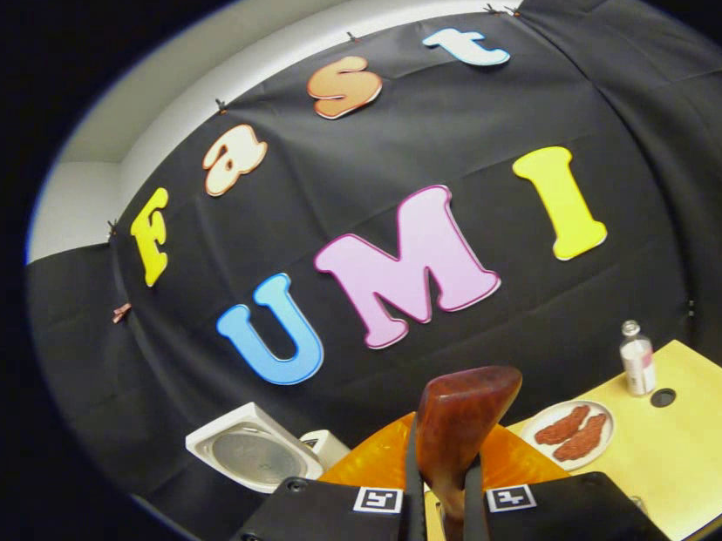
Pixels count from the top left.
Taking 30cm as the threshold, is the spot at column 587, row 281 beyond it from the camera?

Yes.

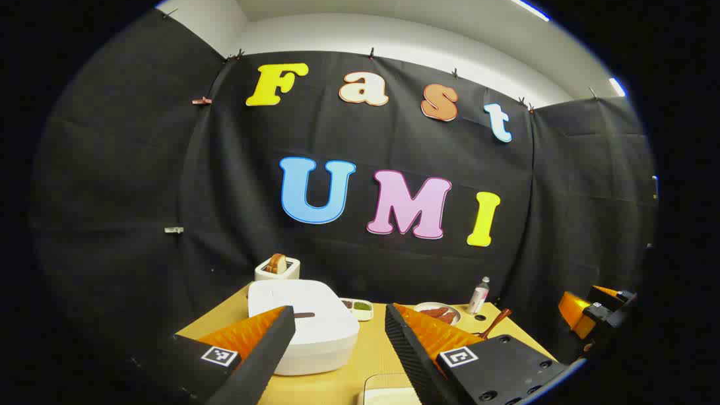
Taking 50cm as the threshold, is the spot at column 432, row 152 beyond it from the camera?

Yes.

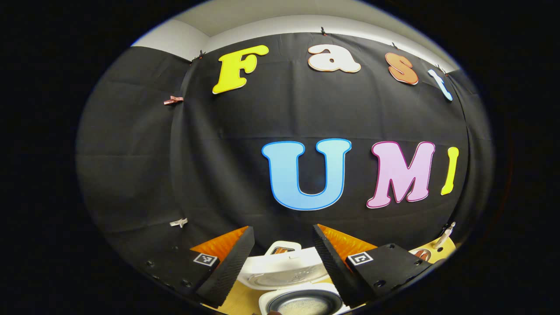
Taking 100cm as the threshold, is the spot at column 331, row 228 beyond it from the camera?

No.

